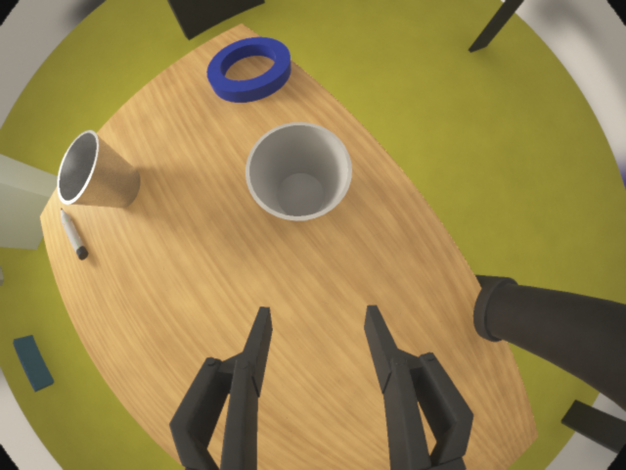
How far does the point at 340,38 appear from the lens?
999mm

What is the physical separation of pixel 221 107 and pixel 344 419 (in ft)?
1.41

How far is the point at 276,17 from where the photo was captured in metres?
1.01

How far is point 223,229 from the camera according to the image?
24.5 cm

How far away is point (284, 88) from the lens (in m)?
0.26

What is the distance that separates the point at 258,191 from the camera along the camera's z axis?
178mm

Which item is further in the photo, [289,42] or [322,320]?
[289,42]

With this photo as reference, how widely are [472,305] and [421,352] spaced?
0.09m

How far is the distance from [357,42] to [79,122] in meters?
1.93

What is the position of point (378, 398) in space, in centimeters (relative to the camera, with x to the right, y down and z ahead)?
(8.0, 20.0, 23.1)

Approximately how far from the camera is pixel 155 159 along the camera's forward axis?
0.25 meters

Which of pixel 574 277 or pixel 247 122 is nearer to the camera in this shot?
pixel 247 122

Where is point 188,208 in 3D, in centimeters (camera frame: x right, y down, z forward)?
(-14.6, -3.1, 24.5)

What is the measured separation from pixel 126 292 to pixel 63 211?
0.665 feet

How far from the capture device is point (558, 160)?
100.0 cm

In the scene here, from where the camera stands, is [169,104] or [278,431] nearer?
[278,431]

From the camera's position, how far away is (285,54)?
0.798ft
